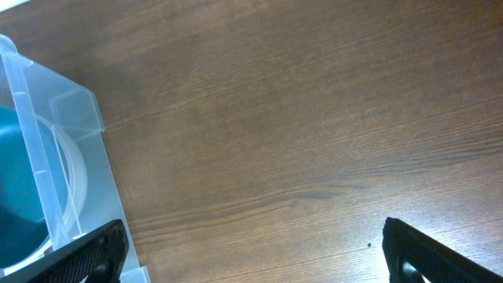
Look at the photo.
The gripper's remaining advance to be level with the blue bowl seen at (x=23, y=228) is 20 cm.
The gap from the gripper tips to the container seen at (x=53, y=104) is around 32 cm.
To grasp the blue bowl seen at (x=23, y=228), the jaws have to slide left.
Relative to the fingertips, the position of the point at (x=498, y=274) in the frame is lower.
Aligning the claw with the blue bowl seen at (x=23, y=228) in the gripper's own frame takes 32 cm to the left and 19 cm down.
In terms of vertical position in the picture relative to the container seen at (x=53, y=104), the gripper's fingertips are further down.
